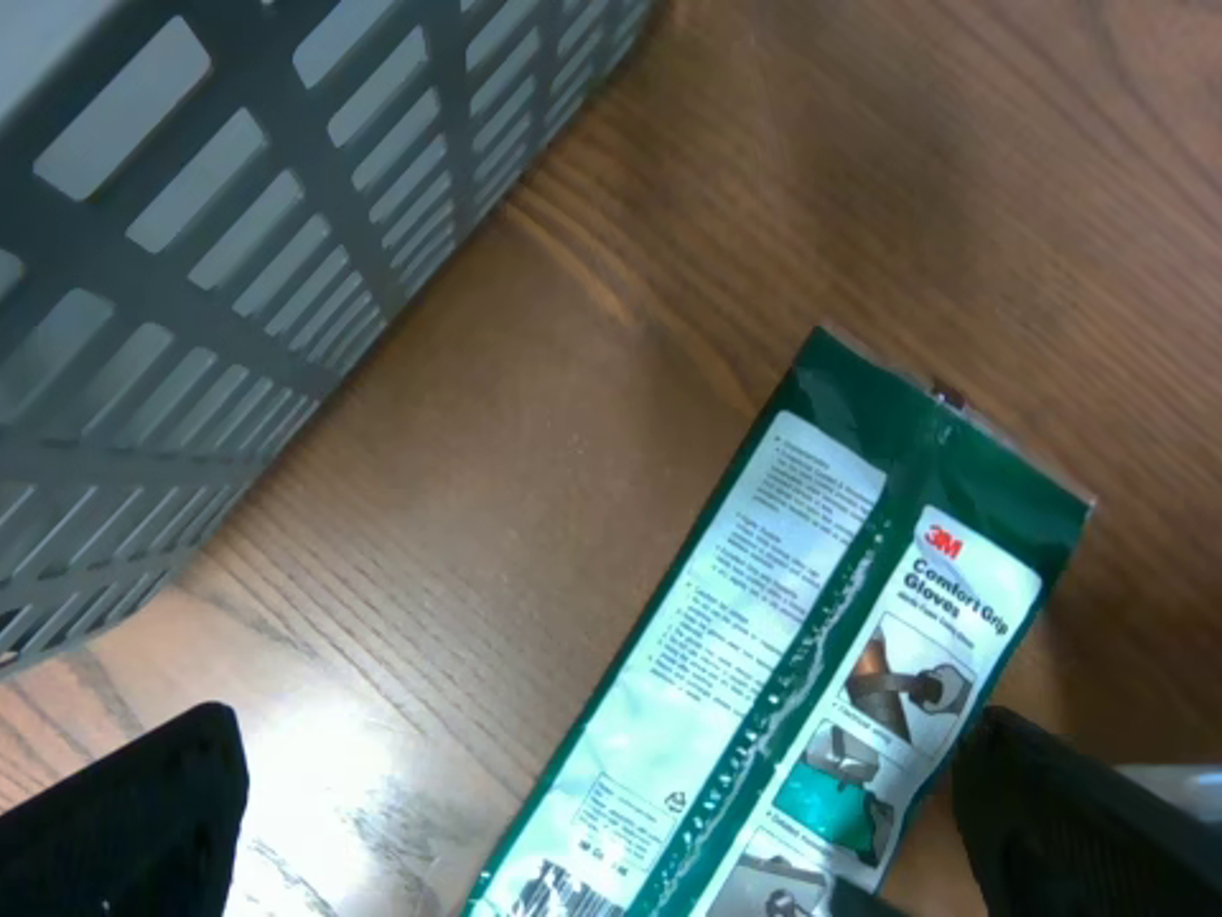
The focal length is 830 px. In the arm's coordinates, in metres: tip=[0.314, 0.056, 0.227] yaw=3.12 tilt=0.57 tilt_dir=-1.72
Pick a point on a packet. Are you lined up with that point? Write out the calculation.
Packet: at (856, 584)
Where the gripper would land: (543, 610)
Error right in the picture ≈ 0.124 m
Error up in the picture ≈ 0.011 m
Picture right, in the arm's axes = (cos(yaw), sin(yaw)) = (cos(3.12), sin(3.12)) = (-1.000, 0.022)
Picture up, in the arm's axes = (-sin(yaw), cos(yaw)) = (-0.022, -1.000)
Move = error right × picture right + error up × picture up = 0.124 × (-1.000, 0.022) + 0.011 × (-0.022, -1.000) = (-0.124, -0.008) m
Goal = tip + move = (0.314, 0.056) + (-0.124, -0.008) = (0.190, 0.048) m
Length of the move = √((-0.124)² + (-0.008)²) = 0.124 m
Lined up (within 0.02 m)? 0.124 ≥ 0.02, so no
